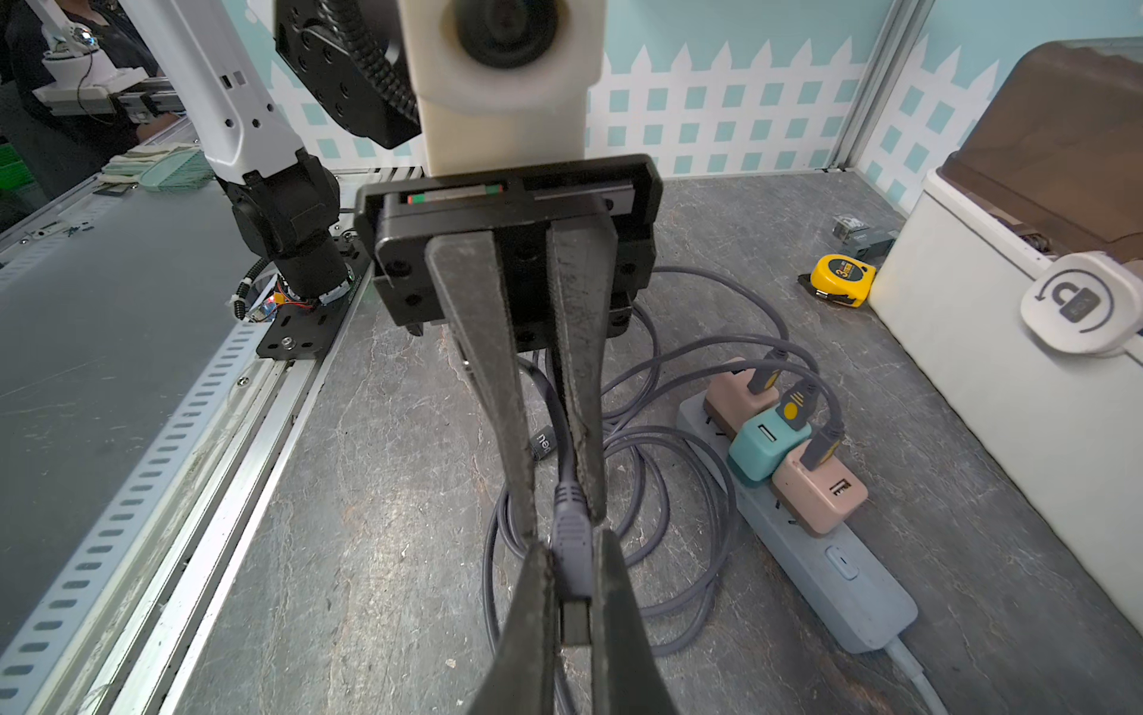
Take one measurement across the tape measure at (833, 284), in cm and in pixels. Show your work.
True span ≈ 5.5 cm
Edges: (828, 301), (843, 255)
Span in the image = sqrt((843 - 828)^2 + (301 - 255)^2) = 48 px
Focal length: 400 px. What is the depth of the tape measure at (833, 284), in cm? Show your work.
Depth = focal length * true span / span in the image = 400 * 5.5 / 48 = 45.8 cm
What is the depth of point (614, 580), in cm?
7.8
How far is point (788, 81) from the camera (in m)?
0.618
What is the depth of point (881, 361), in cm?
38.2
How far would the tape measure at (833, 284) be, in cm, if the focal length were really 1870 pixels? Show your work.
Depth = focal length * true span / span in the image = 1870 * 5.5 / 48 = 214.3 cm
